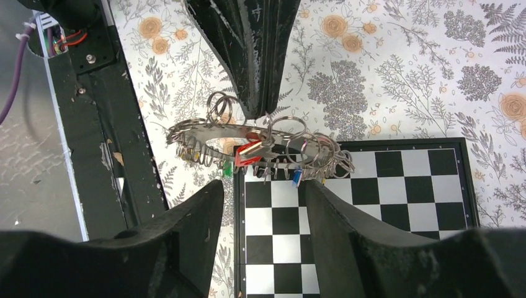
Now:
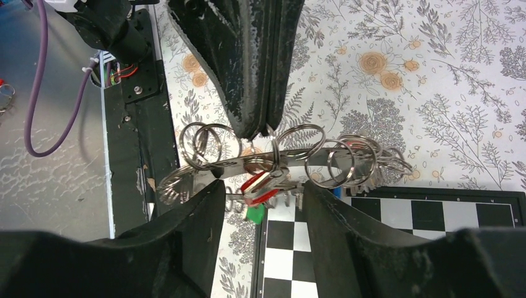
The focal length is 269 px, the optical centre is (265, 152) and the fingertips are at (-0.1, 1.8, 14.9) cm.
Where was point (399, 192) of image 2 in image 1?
[364, 146]
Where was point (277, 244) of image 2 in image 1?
[256, 204]
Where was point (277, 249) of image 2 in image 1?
[256, 208]
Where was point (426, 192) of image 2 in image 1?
[387, 143]
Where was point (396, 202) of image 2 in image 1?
[362, 155]
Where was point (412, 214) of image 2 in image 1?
[376, 164]
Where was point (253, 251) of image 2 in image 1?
[232, 214]
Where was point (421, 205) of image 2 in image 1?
[383, 156]
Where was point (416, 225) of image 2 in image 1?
[380, 173]
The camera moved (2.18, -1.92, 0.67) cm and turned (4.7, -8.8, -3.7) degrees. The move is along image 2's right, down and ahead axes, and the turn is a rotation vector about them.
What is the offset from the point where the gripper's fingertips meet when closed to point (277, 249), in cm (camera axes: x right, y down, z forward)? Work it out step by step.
In image 1: (256, 208)
Lens distortion: small
With the camera's turn undone = (256, 208) rotated by (-4.7, 8.8, 3.7) degrees = (293, 233)
Disparity in x = 293 - 277 = 16 px
Pixels from centre = 293 - 265 = 28 px
Depth = (focal length × move right - pixels from centre × move ahead) / disparity = (269 × 2.18 - 28 × 0.67) / 16 = (586.42 - 18.76) / 16 = 567.66 / 16 = 35.5 cm
Right of the camera = (x - centre x) × depth / focal length = (277 - 265) × 35.5 / 269 = 1.6 cm
Down from the camera = (y - centre y) × depth / focal length = (249 - 152) × 35.5 / 269 = 12.8 cm
Offset = (right, down, depth) - fingertips = (1.6, 12.8, 35.5) - (-0.1, 1.8, 14.9) = (1.7, 11.0, 20.6) cm
Between the fingers? no
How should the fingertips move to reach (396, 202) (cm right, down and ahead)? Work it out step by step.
In image 1: (362, 155)
Lens distortion: small
With the camera's turn undone = (362, 155) rotated by (-4.7, 8.8, 3.7) degrees = (411, 186)
Disparity in y = 186 - 202 = -16 px
Pixels from centre = 186 - 152 = 34 px
Depth = (focal length × move down - pixels from centre × move ahead) / disparity = (269 × (-1.92) - 34 × 0.67) / (-16) = (-516.48 - 22.78) / (-16) = -539.26 / (-16) = 33.7 cm
Right of the camera ≈ 16.5 cm
Down from the camera ≈ 6.4 cm
Offset = (right, down, depth) - fingertips = (16.5, 6.4, 33.7) - (-0.1, 1.8, 14.9) = (16.6, 4.6, 18.8) cm
Between the fingers? no
